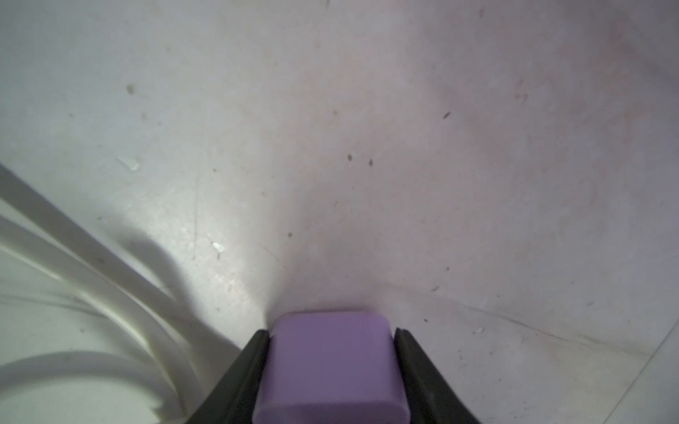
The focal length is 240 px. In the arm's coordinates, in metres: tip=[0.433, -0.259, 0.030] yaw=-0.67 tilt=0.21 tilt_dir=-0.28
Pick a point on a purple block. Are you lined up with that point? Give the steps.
Purple block: at (331, 377)
Where the gripper would land: (335, 343)
Error right in the picture ≈ -0.005 m
Error up in the picture ≈ 0.008 m (measured in the arm's xy plane; from this camera angle, the point appears below the landing spot)
Picture right, in the arm's axes = (cos(yaw), sin(yaw)) = (cos(-0.67), sin(-0.67)) = (0.784, -0.621)
Picture up, in the arm's axes = (-sin(yaw), cos(yaw)) = (0.621, 0.784)
Move = error right × picture right + error up × picture up = -0.005 × (0.784, -0.621) + 0.008 × (0.621, 0.784) = (0.001, 0.009) m
Goal = tip + move = (0.433, -0.259) + (0.001, 0.009) = (0.434, -0.250) m
Distance to move = √(0.001² + 0.009²) = 0.009 m
Lined up (within 0.02 m)? 0.009 < 0.02, so yes
